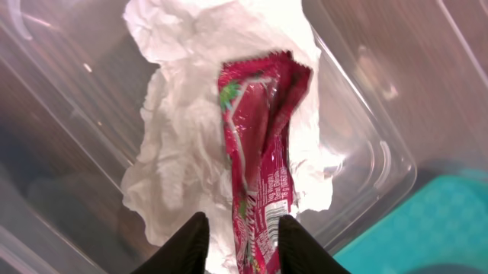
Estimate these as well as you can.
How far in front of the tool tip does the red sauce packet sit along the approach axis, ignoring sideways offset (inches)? 2.2 in.
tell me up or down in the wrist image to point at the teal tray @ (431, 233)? Down.
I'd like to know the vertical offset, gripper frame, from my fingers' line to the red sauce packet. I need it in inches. 1.6 in up.
